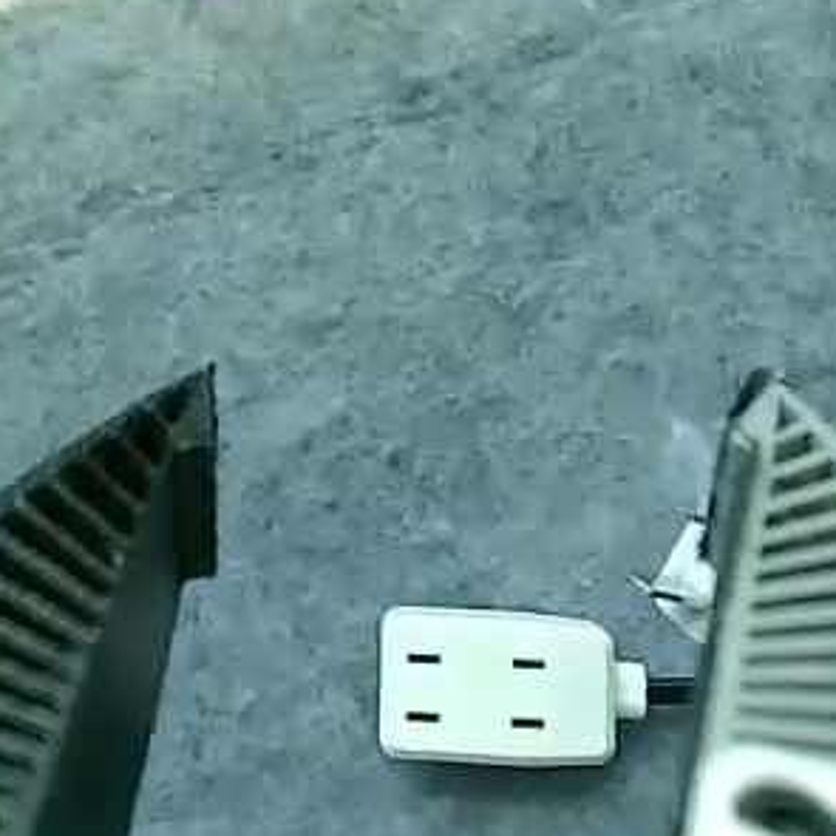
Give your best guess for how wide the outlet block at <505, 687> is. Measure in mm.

30 mm.

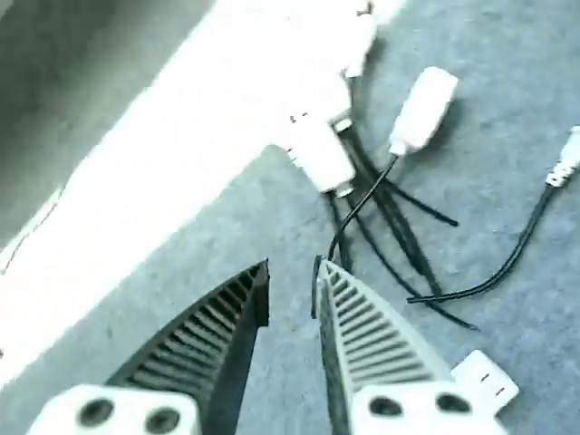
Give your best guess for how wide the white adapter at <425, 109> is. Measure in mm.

26 mm.

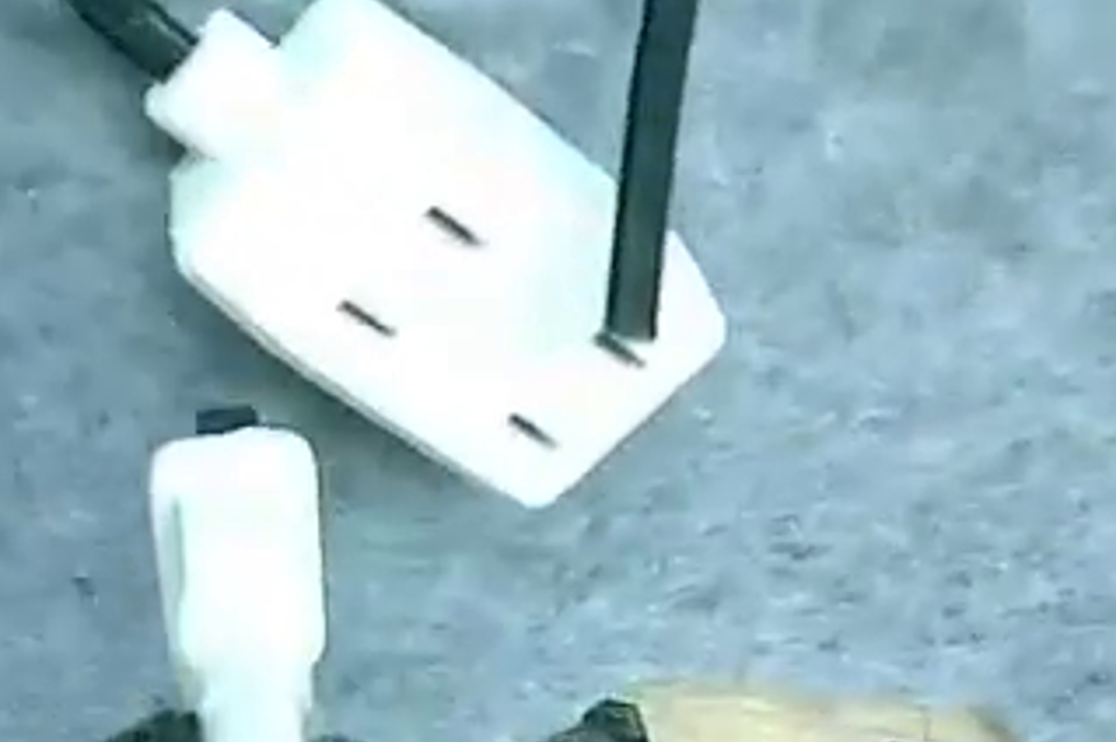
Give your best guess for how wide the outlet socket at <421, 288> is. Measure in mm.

32 mm.

